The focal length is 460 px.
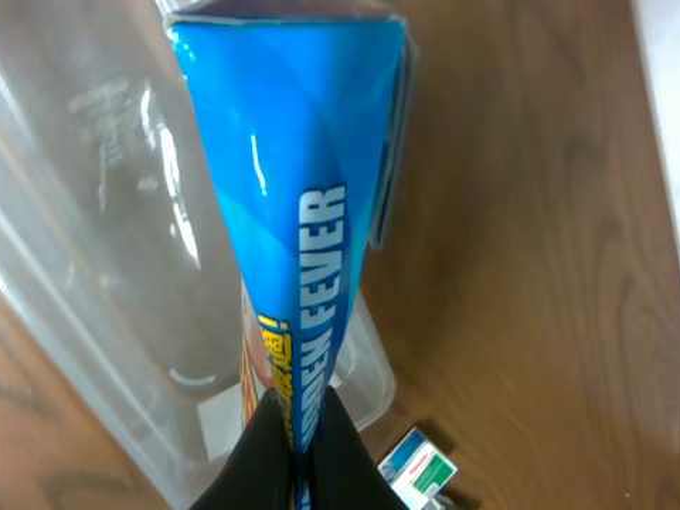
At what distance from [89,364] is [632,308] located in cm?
50.2

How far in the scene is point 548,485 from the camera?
0.517m

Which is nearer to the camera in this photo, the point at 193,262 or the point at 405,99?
the point at 193,262

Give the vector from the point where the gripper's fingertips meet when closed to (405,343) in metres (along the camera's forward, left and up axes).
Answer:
(0.291, -0.062, -0.038)

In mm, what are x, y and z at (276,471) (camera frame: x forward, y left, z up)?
(61, 9, -29)

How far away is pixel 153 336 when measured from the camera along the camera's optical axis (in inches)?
11.63

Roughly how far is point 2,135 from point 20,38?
52 mm

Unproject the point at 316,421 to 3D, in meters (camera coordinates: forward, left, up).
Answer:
(0.075, 0.004, -0.027)

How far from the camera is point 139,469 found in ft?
1.039

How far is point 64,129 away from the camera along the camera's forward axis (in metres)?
0.244

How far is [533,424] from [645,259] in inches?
7.74

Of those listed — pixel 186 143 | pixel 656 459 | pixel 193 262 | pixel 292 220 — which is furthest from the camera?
pixel 656 459

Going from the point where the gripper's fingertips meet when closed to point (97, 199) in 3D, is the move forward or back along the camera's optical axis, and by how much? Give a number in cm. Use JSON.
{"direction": "forward", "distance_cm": 16.5}

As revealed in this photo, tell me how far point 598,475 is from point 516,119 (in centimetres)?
43.0

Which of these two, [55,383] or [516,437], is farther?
[516,437]

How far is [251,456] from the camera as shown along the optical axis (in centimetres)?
6.4

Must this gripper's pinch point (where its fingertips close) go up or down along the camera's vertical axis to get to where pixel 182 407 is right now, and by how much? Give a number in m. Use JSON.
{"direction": "down", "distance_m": 0.074}

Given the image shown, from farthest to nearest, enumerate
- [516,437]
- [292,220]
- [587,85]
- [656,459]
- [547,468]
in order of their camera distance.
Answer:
[656,459], [547,468], [516,437], [587,85], [292,220]

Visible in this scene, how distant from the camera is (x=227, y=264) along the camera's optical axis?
0.303m

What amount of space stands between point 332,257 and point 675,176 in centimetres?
48.1

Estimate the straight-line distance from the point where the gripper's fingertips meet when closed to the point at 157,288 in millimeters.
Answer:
223

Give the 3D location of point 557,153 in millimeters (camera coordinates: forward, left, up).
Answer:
(396, -179, 84)

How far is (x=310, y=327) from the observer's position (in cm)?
6.8

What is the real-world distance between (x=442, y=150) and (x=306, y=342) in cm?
30.7

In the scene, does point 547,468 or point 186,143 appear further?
point 547,468

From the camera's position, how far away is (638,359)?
1.705ft

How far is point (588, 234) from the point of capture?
0.437 m
